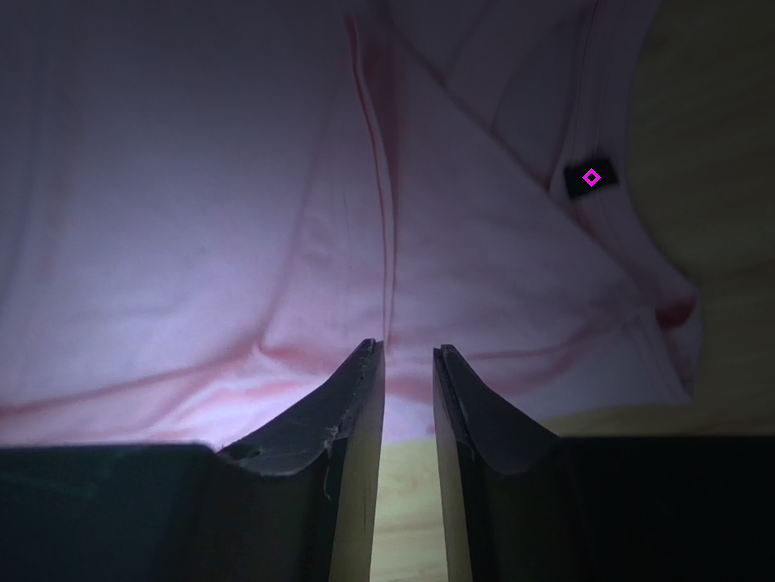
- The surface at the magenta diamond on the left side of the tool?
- No.
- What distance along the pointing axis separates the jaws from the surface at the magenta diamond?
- 95 millimeters.
